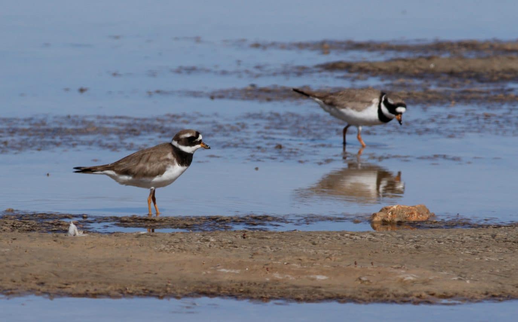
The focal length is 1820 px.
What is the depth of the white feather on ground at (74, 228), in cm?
1651.6
